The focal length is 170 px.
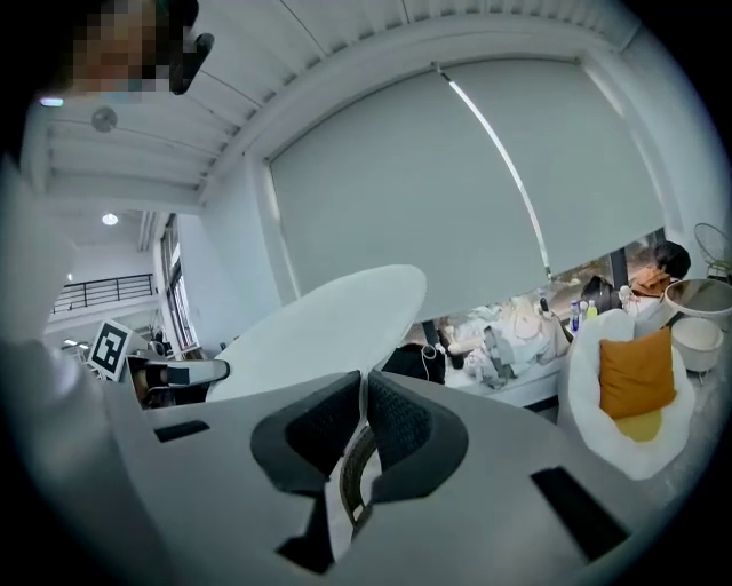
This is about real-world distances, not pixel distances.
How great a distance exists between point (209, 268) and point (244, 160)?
3.995ft

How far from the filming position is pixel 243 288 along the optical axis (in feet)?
4.414

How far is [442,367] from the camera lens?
86.0 centimetres

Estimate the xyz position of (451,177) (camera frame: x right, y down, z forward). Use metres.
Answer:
(0.503, -0.673, 0.872)

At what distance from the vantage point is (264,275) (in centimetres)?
121.5

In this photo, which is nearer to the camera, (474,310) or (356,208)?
(356,208)

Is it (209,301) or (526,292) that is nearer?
(526,292)

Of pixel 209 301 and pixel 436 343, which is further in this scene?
pixel 209 301

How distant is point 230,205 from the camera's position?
1.306 metres

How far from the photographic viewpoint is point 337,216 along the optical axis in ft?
3.783

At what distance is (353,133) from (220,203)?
4.969 feet

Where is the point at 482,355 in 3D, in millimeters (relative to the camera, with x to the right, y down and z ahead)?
(641, 366, 830)

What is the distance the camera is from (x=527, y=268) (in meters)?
0.789

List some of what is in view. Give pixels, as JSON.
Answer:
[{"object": "cushion", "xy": [637, 374]}]

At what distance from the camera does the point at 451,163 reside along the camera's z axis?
2.802 ft

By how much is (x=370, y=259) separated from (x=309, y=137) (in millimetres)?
1199

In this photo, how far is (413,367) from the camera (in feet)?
2.604

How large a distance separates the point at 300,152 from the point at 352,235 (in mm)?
929
